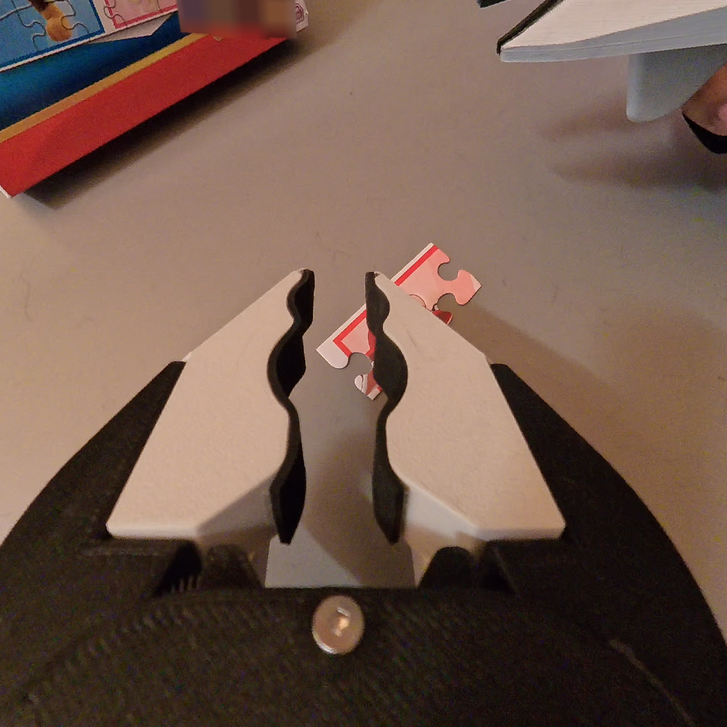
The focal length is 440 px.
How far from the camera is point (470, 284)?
0.211m

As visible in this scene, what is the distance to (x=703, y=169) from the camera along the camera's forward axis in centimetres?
25.0

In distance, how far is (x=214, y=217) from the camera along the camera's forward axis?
0.205 meters

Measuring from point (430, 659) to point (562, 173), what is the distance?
0.832 ft

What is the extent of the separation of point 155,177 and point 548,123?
8.67 inches

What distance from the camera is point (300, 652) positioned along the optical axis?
5.1 centimetres

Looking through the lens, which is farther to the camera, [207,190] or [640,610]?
[207,190]

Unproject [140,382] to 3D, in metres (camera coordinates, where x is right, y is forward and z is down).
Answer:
(-0.093, 0.179, 0.006)

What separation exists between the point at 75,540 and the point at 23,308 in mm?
166

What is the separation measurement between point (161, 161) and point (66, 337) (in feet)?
0.326

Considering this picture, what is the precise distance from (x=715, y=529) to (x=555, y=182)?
175 millimetres

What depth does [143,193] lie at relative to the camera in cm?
20.4

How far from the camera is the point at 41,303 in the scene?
182mm

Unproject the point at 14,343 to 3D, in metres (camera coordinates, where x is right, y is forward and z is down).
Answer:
(-0.146, 0.176, -0.010)

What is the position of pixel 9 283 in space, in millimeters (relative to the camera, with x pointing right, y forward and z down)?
(-156, 183, -36)

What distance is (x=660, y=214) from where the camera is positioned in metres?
0.237

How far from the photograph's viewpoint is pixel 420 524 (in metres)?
0.074

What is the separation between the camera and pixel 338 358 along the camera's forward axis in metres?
0.192
